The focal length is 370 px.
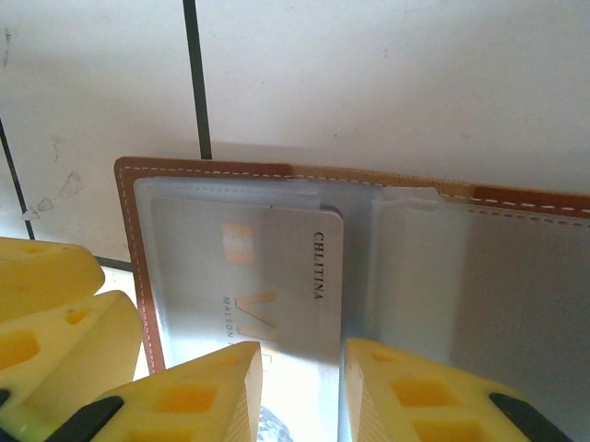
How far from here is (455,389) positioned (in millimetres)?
65

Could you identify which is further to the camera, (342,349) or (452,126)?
(342,349)

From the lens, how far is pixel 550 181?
2.89 inches

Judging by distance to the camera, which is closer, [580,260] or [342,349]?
[580,260]

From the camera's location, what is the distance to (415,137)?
3.21 inches

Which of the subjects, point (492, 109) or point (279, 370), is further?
point (279, 370)

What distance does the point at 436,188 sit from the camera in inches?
3.26

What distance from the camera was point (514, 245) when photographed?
0.080 m

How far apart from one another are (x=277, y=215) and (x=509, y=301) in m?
0.058

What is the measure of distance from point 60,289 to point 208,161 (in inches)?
2.33

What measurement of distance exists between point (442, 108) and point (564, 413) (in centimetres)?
7.7

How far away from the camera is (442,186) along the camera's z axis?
8.2cm

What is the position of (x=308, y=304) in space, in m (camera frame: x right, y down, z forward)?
(0.004, 0.021, 0.097)

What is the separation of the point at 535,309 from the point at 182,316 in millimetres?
96

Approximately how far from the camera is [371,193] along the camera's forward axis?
8.9 centimetres

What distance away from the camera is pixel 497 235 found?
81 mm

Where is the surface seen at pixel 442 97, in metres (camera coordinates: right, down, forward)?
(0.031, -0.027, 0.077)

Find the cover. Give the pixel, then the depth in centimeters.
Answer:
(132, 230), 11.2 centimeters
